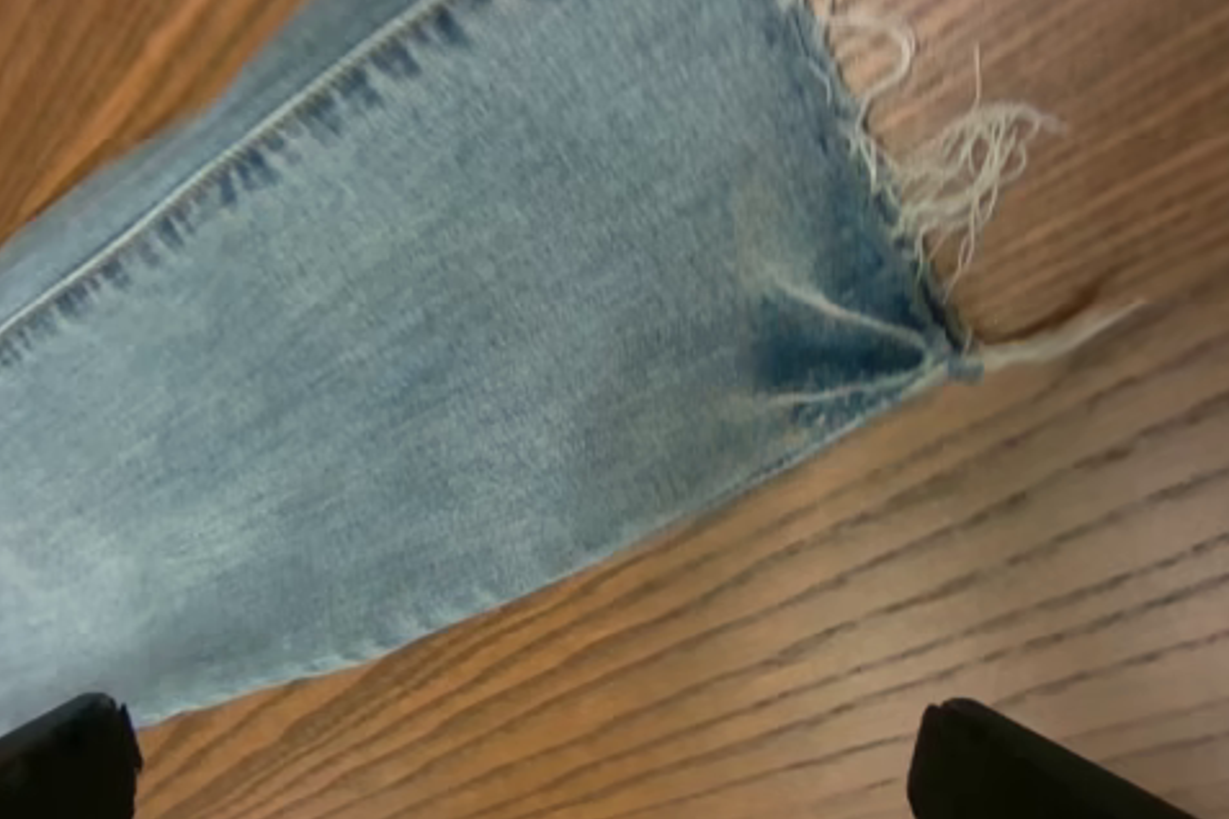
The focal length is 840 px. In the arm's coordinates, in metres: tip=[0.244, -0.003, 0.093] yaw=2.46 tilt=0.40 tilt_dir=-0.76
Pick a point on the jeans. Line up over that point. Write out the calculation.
Jeans: at (493, 292)
Spot straight below the gripper: (709, 426)
Gap right in the picture ≈ -0.052 m
Gap up in the picture ≈ 0.024 m
Picture right, in the arm's axes = (cos(yaw), sin(yaw)) = (cos(2.46), sin(2.46)) = (-0.777, 0.630)
Picture up, in the arm's axes = (-sin(yaw), cos(yaw)) = (-0.630, -0.777)
Move = gap right × picture right + gap up × picture up = -0.052 × (-0.777, 0.630) + 0.024 × (-0.630, -0.777) = (0.025, -0.051) m
Target = tip + move = (0.244, -0.003) + (0.025, -0.051) = (0.269, -0.054) m
Length of the move = √(0.025² + (-0.051)²) = 0.057 m
Lined up before moving (within 0.02 m)? 0.057 ≥ 0.02, so no
